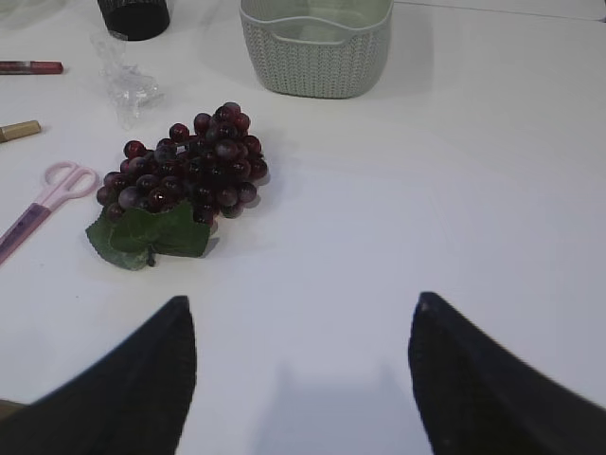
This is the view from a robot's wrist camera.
Q1. how far in front of the tool tip is the scissors seen at x=60, y=190, along the approach
(in centimeters)
A1. I'd say 30.5 cm.

Q2. In this wrist-cam shot, is the scissors seen at x=60, y=190 on the left or the right side of the fingers?
A2. Left!

